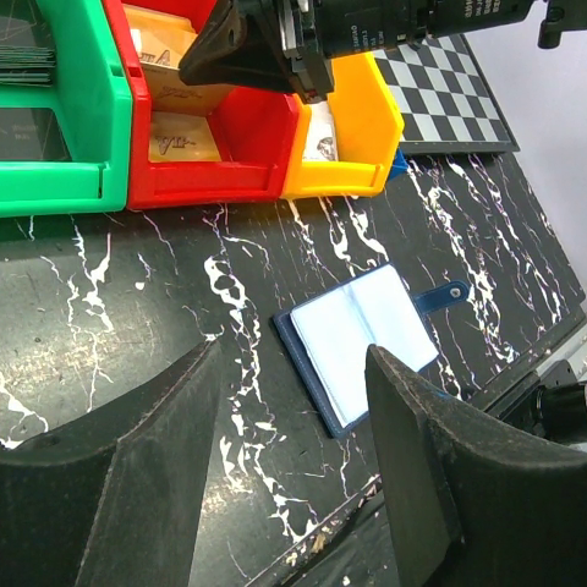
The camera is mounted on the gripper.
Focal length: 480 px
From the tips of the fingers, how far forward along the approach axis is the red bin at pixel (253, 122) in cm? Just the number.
24.9
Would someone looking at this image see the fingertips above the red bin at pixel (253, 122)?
no
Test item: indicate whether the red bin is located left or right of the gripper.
left
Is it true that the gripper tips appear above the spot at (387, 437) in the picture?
yes
